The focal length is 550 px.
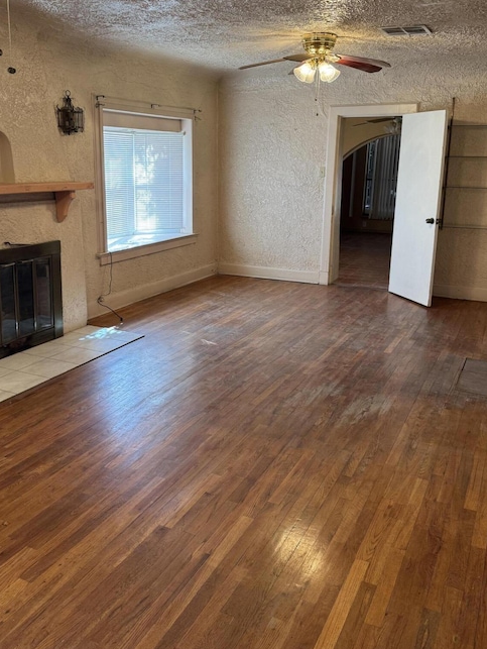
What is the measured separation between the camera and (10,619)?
187 centimetres

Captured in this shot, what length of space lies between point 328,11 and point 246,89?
3.23m

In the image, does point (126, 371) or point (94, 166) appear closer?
point (126, 371)

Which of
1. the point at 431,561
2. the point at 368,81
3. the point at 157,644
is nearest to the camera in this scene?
the point at 157,644

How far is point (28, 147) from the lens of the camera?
4097 mm

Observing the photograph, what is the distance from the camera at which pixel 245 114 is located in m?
6.73

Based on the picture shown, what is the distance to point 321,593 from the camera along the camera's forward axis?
2.03 metres

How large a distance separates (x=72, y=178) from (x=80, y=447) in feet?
8.82

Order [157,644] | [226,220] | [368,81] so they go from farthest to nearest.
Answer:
[226,220]
[368,81]
[157,644]

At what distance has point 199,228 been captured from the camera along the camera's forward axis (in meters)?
6.84

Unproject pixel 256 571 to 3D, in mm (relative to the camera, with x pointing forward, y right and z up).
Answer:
(2120, 47, -916)

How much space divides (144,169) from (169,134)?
61 centimetres

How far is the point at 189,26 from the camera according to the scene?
405 centimetres

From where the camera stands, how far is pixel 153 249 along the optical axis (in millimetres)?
5990

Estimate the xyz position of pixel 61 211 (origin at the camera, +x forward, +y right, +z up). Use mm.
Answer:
(4393, -1497, 927)

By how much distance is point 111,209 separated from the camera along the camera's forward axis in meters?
5.52

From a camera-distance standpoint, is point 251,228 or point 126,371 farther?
point 251,228

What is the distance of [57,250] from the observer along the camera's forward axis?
176 inches

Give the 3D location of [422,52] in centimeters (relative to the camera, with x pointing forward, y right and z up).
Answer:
(494, 165, 249)

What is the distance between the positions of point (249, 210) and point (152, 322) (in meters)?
2.55

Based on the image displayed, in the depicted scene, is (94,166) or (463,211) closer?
(94,166)

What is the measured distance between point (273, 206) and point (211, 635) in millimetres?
5656

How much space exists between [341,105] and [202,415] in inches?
174
